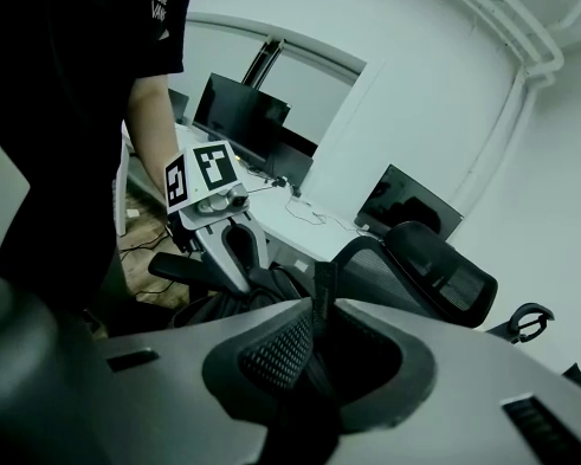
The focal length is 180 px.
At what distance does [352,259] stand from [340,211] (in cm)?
75.6

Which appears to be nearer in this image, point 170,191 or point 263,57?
point 170,191

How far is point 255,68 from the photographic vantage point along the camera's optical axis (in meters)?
1.204

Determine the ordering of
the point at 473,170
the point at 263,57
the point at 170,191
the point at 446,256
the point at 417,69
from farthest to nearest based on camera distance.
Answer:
the point at 263,57 > the point at 473,170 > the point at 417,69 > the point at 446,256 > the point at 170,191

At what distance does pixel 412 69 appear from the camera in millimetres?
763

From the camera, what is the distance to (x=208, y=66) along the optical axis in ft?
4.044

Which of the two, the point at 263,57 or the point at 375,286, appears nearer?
the point at 375,286

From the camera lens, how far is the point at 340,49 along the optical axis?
83.8 centimetres

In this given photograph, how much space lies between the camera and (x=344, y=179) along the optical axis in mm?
1185

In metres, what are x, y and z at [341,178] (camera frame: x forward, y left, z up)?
(1.187, -0.354, 0.383)

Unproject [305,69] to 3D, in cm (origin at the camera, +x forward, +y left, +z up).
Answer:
(110.5, -7.3, 131.0)

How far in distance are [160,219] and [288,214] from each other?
130.3 cm

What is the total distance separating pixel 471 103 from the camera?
71.6 centimetres

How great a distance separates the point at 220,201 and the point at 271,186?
87.4 centimetres

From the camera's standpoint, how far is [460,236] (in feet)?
3.593

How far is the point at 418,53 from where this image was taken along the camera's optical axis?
697mm

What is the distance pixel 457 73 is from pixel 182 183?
1794 mm
